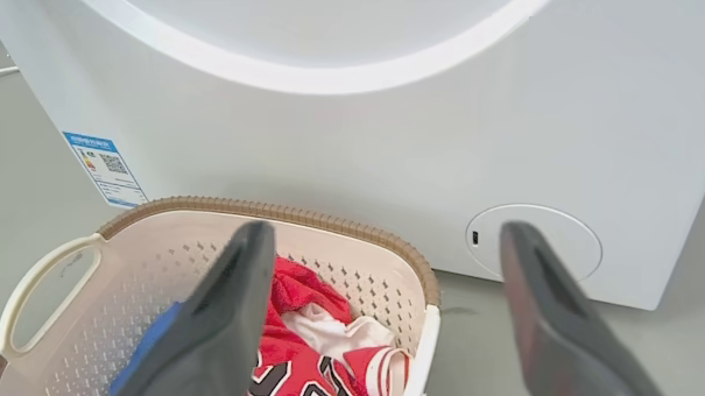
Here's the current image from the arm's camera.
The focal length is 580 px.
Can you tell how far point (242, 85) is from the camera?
The distance from the camera to point (242, 85) is 47.3 centimeters.
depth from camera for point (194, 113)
The estimated depth of point (194, 113) from the camera is 52.1 centimeters.
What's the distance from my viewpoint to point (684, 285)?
Seen from the camera, point (684, 285) lies at a depth of 54.8 centimeters.
